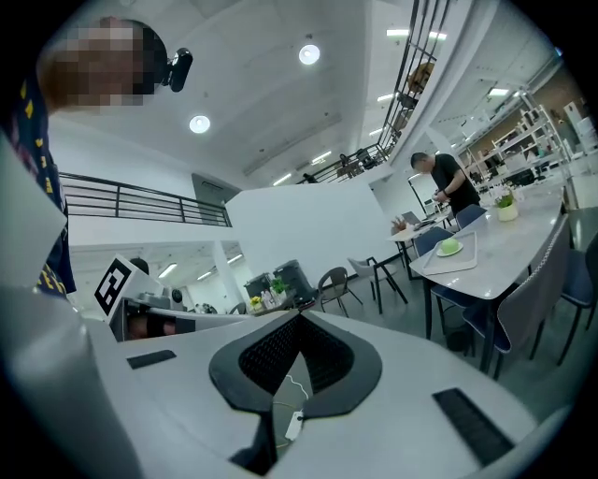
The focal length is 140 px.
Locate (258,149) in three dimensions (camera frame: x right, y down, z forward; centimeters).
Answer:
(-183.2, -410.4, 537.4)

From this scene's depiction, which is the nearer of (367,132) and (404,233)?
(404,233)

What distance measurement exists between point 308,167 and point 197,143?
565.1cm

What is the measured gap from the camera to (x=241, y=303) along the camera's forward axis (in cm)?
284.6

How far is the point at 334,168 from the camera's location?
17.309ft

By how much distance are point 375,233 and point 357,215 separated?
2.011ft

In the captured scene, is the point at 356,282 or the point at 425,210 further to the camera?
the point at 425,210

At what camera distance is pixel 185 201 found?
3.033 m

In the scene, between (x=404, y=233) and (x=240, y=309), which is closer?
(x=404, y=233)

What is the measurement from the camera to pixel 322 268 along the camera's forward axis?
11.261 feet

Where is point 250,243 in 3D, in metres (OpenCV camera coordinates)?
(-1.393, 0.012, 3.855)

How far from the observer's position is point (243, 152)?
5187 mm

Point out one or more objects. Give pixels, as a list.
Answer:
- vegetable (448, 246)

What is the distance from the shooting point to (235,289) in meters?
3.196

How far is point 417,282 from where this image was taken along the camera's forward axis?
1666 millimetres

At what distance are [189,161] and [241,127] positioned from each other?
2.215m

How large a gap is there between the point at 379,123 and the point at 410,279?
7905 mm

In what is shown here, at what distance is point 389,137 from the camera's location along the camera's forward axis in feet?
12.741
